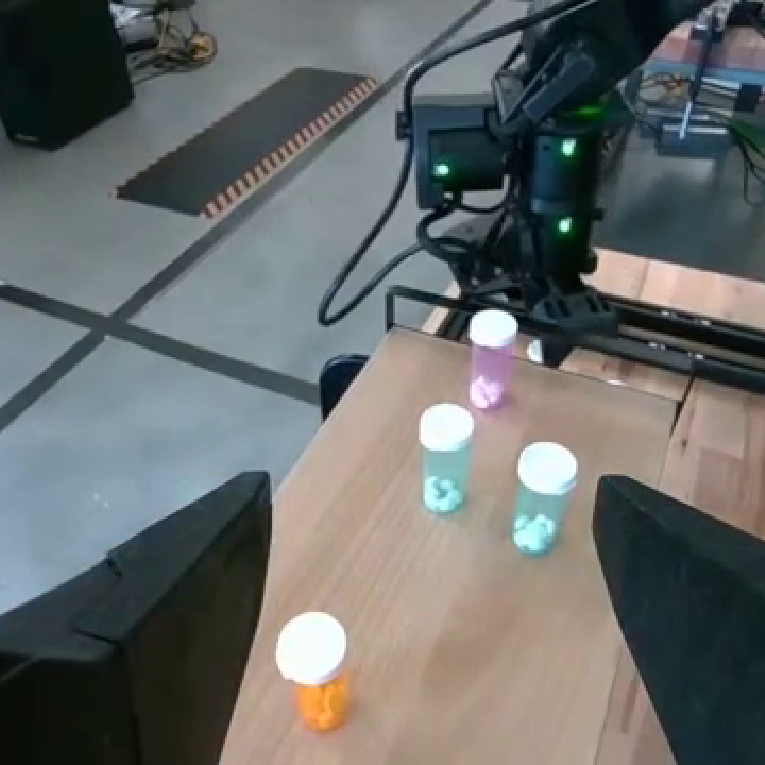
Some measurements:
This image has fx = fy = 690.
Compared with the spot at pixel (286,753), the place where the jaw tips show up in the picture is higher.
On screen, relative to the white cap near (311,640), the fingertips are higher.
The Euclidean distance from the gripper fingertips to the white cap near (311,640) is 0.175 metres.
